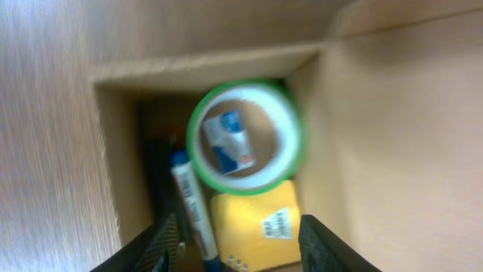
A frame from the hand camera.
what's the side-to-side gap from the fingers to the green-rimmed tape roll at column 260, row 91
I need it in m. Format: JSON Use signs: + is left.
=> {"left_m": -0.016}
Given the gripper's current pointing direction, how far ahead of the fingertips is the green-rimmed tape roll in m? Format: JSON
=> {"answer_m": 0.119}
